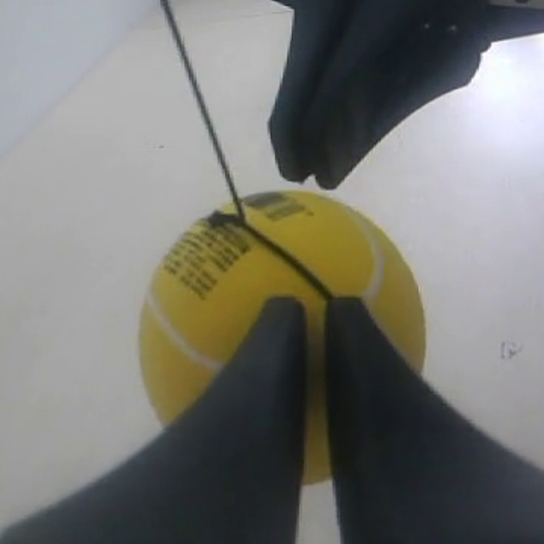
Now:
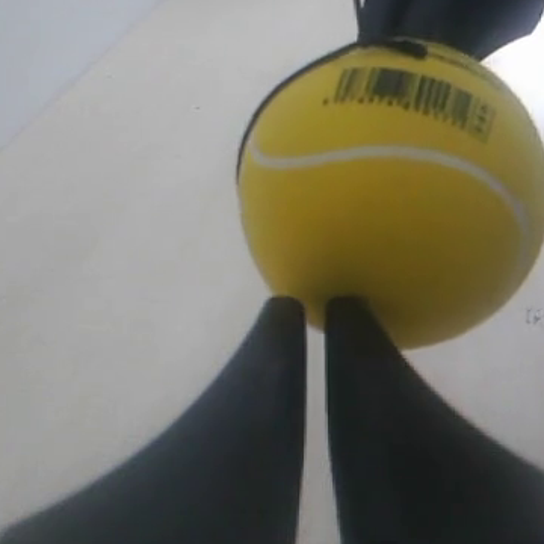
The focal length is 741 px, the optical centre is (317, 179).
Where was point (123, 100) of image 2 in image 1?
[83, 142]
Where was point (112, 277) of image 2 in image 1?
[73, 331]
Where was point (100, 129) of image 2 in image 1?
[60, 174]
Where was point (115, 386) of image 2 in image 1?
[77, 450]
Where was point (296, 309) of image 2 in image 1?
on the gripper
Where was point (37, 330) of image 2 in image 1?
out of view
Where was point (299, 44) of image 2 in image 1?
[262, 76]
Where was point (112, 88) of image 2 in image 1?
[73, 130]
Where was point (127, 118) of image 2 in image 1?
[88, 161]
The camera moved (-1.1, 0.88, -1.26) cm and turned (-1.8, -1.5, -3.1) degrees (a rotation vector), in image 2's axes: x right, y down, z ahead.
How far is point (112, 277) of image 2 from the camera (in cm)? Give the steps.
Match in image 1: (73, 331)
Lens distortion: small
Without the rotation = (73, 331) rotated by (1.8, 1.5, 3.1) degrees = (89, 293)
Disparity in x = 89 - 112 = -23 px
Pixels from centre = 89 - 317 = -228 px
Depth = (focal length * move right - pixels from centre * move ahead) / disparity = (741 * (-1.1) - (-228) * (-1.26)) / (-23) = (-815.1 - 287.28) / (-23) = -1102.38 / (-23) = 47.9 cm
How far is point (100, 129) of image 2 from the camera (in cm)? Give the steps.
Match in image 1: (60, 174)
Lens distortion: small
Without the rotation = (60, 174) rotated by (1.8, 1.5, 3.1) degrees = (83, 138)
Disparity in x = 83 - 100 = -17 px
Pixels from centre = 83 - 317 = -234 px
Depth = (focal length * move right - pixels from centre * move ahead) / disparity = (741 * (-1.1) - (-234) * (-1.26)) / (-17) = (-815.1 - 294.84) / (-17) = -1109.94 / (-17) = 65.3 cm
